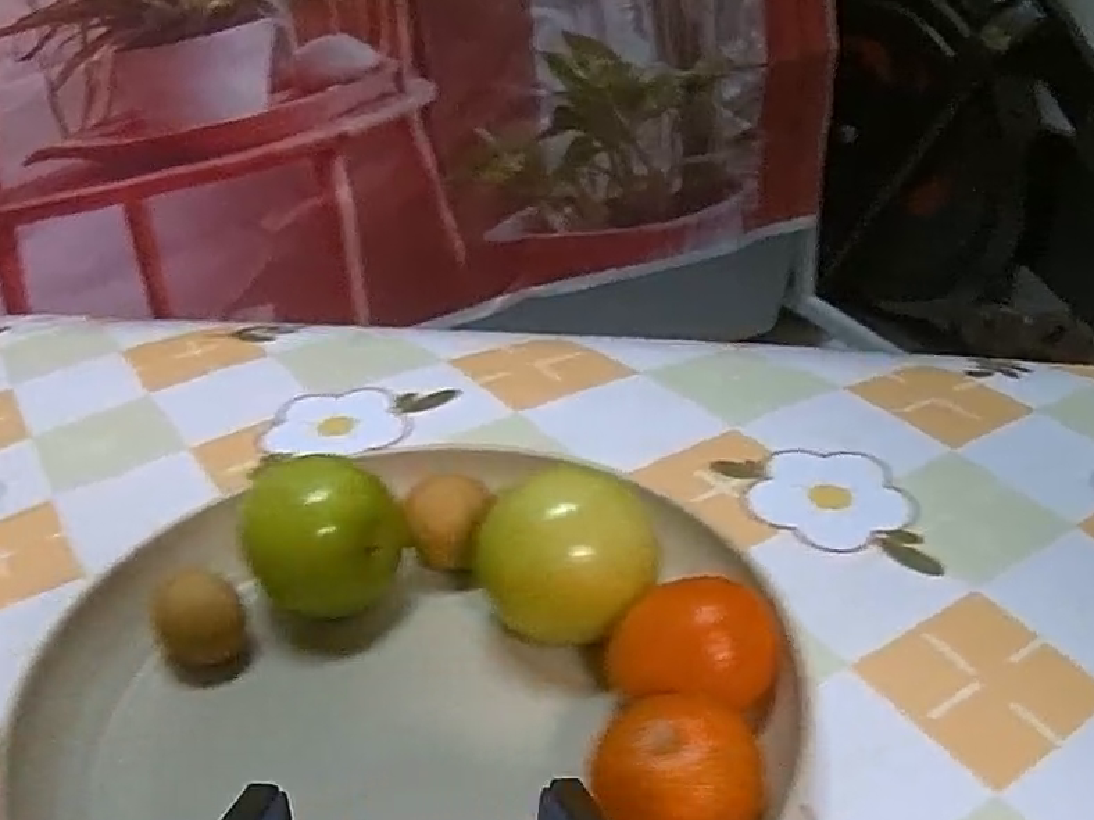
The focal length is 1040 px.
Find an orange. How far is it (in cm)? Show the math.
Location: (672, 759)
Edge pixels: (590, 772), (762, 769)
Size in the image = sqrt((762 - 590)**2 + (772 - 769)**2) = 172 px
Real size ~ 3.7 cm
Depth = focal length * real size / size in the image = 1040 * 3.7 / 172 = 22.4 cm
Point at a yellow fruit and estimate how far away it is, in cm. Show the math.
Location: (449, 502)
Edge pixels: (425, 564), (456, 475)
Size in the image = sqrt((456 - 425)**2 + (564 - 475)**2) = 94 px
Real size ~ 2.7 cm
Depth = focal length * real size / size in the image = 1040 * 2.7 / 94 = 29.9 cm
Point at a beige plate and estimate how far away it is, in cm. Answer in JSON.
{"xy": [410, 734], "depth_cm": 26.0}
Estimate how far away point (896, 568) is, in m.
0.29
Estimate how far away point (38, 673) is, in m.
0.26
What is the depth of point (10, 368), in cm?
47.7
